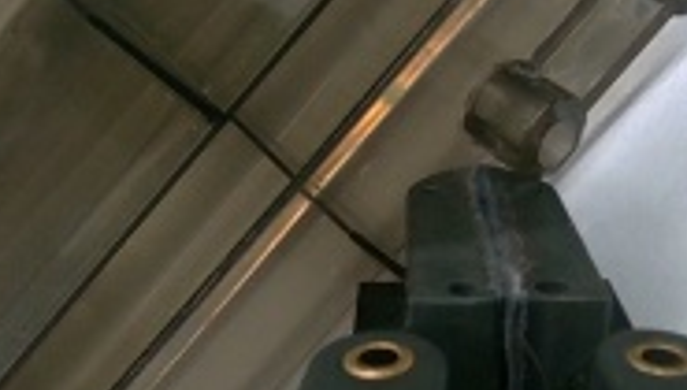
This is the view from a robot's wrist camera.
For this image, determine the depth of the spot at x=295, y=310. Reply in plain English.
The estimated depth of the spot at x=295, y=310 from the camera is 0.109 m.
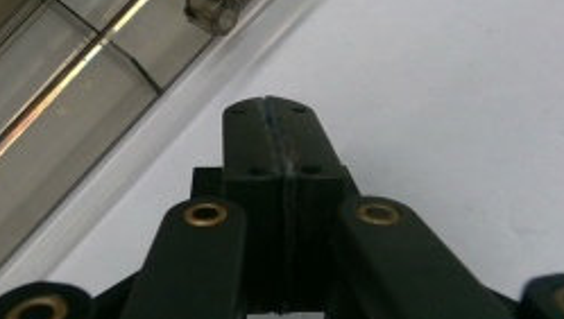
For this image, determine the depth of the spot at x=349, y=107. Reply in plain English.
The estimated depth of the spot at x=349, y=107 from the camera is 0.124 m.
